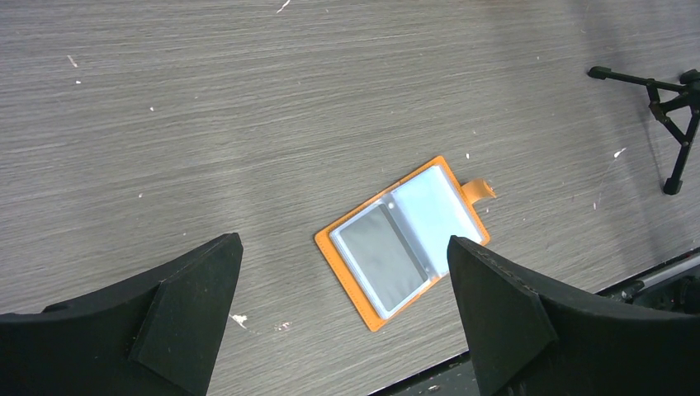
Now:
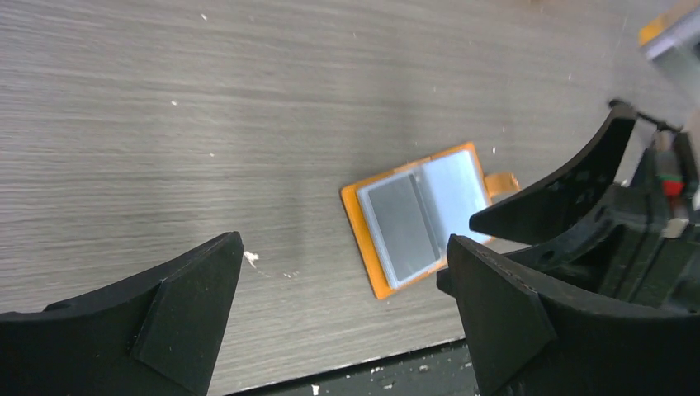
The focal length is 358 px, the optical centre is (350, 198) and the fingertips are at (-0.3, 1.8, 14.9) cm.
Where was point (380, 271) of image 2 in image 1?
[369, 304]
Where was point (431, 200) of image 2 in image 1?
[407, 225]
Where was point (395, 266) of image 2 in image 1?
[383, 297]
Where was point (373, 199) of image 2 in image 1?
[347, 237]
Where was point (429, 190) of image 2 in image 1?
[404, 216]
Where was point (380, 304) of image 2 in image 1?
[375, 335]
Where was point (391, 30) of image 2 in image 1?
[335, 67]
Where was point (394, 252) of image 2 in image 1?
[379, 283]
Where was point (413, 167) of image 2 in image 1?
[383, 196]
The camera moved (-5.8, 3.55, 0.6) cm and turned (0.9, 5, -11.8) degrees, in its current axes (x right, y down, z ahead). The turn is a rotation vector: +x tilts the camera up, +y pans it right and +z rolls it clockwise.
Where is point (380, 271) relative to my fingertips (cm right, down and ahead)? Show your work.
Match in image 1: (369, 304)
Lens distortion: small
With the camera's turn undone = (369, 304) rotated by (-0.9, -5, 11.8) degrees = (315, 309)
Disparity in x = 315 - 380 = -65 px
Pixels from centre = 315 - 350 = -35 px
Depth = (focal length * move right - pixels from centre * move ahead) / disparity = (358 * (-5.8) - (-35) * 0.6) / (-65) = (-2076.4 - (-21)) / (-65) = -2055.4 / (-65) = 31.6 cm
Right of the camera = (x - centre x) * depth / focal length = (380 - 350) * 31.6 / 358 = 2.6 cm
Down from the camera = (y - centre y) * depth / focal length = (271 - 198) * 31.6 / 358 = 6.4 cm
From the fingertips = (right, down, depth) - fingertips = (2.6, 6.4, 31.6) - (-0.3, 1.8, 14.9) = (2.9, 4.6, 16.7) cm
Is that point where the fingertips would close? no
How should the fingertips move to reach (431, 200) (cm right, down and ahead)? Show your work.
Match in image 1: (407, 225)
Lens distortion: small
With the camera's turn undone = (407, 225) rotated by (-0.9, -5, 11.8) degrees = (368, 238)
Disparity in x = 368 - 431 = -63 px
Pixels from centre = 368 - 350 = 18 px
Depth = (focal length * move right - pixels from centre * move ahead) / disparity = (358 * (-5.8) - 18 * 0.6) / (-63) = (-2076.4 - 10.8) / (-63) = -2087.2 / (-63) = 33.1 cm
Right of the camera = (x - centre x) * depth / focal length = (431 - 350) * 33.1 / 358 = 7.5 cm
Down from the camera = (y - centre y) * depth / focal length = (200 - 198) * 33.1 / 358 = 0.2 cm
From the fingertips = (right, down, depth) - fingertips = (7.5, 0.2, 33.1) - (-0.3, 1.8, 14.9) = (7.8, -1.6, 18.2) cm
Is that point where the fingertips would close? no
